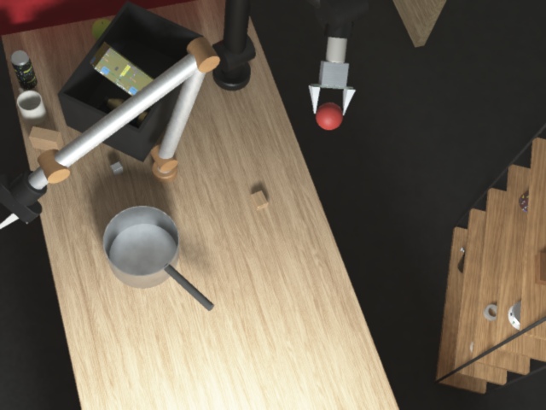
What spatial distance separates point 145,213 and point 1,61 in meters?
1.369

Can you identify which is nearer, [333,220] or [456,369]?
[456,369]

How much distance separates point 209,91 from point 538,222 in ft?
3.495

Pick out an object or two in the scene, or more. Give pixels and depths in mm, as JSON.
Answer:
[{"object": "box", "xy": [120, 70], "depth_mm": 1937}, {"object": "can", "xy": [24, 69], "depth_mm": 2066}]

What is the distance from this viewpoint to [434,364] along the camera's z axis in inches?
102.10

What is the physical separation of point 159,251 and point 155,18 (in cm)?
70.1

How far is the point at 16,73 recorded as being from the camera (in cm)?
209.2

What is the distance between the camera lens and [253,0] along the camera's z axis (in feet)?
10.475

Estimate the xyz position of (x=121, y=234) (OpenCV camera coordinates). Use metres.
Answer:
(-0.427, 0.083, 1.999)

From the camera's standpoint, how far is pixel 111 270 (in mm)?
1957

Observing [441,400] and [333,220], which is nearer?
[441,400]

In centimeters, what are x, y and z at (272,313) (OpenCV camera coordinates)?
(-0.1, 30.0, 195.8)

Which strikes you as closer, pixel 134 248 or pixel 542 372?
pixel 134 248

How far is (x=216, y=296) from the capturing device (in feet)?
6.429

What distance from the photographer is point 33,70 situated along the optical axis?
6.947 feet

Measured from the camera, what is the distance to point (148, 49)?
226.7 cm

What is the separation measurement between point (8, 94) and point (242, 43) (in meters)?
1.251

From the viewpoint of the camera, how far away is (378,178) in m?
2.886
